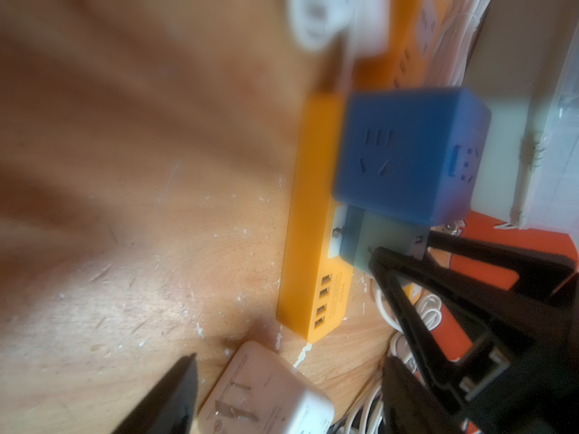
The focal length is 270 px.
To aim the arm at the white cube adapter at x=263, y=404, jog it 0.5 in to the left and 2.9 in down.
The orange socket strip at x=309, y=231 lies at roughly 7.2 in from the camera.
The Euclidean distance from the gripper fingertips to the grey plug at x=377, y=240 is 4.0 in.
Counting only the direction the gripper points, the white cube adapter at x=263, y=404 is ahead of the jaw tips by 1.2 in.
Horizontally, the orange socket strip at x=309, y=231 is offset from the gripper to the right.
